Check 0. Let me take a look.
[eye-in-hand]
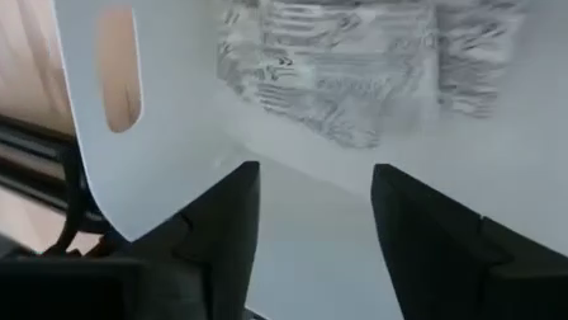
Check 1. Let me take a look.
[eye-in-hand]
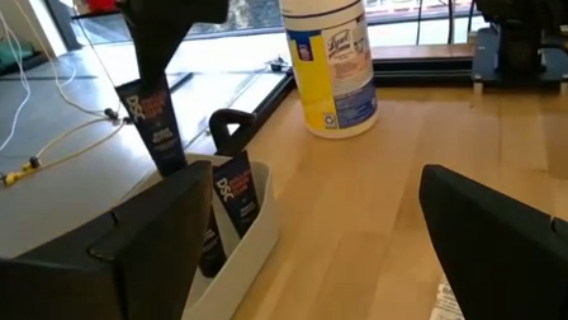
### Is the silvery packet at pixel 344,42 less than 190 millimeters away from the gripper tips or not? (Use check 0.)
yep

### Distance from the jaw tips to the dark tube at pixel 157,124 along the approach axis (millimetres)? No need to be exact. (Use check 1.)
About 253 millimeters along the axis.

